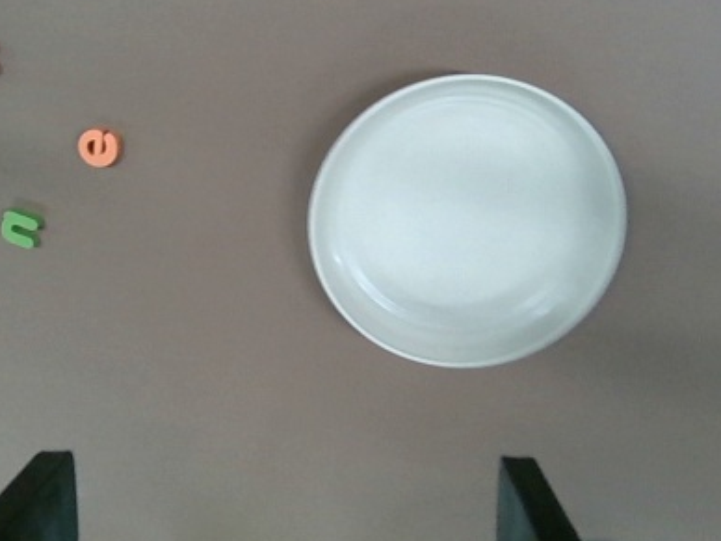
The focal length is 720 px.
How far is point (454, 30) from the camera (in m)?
0.440
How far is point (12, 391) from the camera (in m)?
0.549
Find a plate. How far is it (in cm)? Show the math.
Pixel: (467, 212)
Edge pixels: (309, 220), (625, 220)
Apparent span = 625 - 309 = 316 px
True span ~ 19.9 cm
Distance = focal length * true span / apparent span = 720 * 19.9 / 316 = 45.3 cm
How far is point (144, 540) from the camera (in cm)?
59.2
